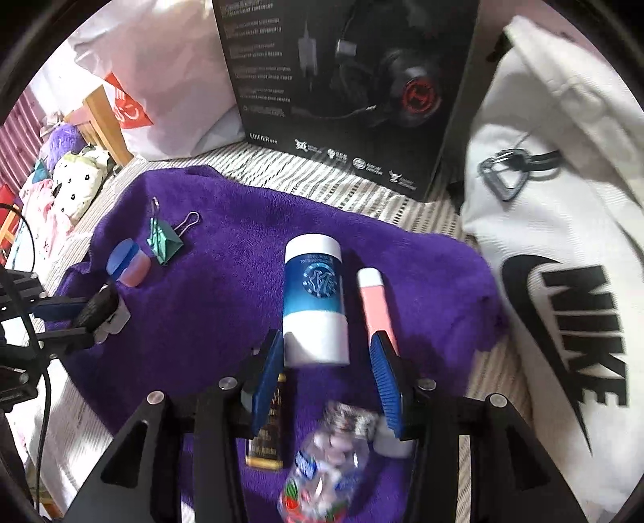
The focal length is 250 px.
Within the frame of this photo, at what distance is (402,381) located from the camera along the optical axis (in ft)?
0.261

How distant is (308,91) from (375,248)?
0.142 meters

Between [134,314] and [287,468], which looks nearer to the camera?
[287,468]

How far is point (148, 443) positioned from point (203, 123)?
29.2cm

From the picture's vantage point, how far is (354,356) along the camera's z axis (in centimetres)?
14.7

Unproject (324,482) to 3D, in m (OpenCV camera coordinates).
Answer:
(-0.002, 0.098, 0.085)

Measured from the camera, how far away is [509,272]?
12.8 cm

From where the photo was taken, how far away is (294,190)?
22.0 cm

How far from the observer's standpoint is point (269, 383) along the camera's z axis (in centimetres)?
8.5

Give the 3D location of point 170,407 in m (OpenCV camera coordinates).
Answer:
(-0.053, 0.045, 0.062)

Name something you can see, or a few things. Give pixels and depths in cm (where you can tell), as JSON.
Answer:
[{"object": "black-and-gold stick", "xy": [268, 435], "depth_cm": 11.7}, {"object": "white-and-blue bottle", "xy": [314, 302], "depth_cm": 12.8}, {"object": "pink-and-white tube", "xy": [376, 302], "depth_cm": 14.9}, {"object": "clear candy bottle", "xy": [322, 475]}, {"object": "white Nike bag", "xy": [564, 282]}]

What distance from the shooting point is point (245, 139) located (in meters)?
0.263

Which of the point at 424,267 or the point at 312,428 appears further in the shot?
the point at 424,267

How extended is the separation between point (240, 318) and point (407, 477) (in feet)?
0.496

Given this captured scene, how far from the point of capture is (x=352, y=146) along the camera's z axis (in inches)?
7.69

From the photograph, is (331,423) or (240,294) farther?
(240,294)

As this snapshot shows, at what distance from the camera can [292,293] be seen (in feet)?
0.442

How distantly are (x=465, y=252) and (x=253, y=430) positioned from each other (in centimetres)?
14.7
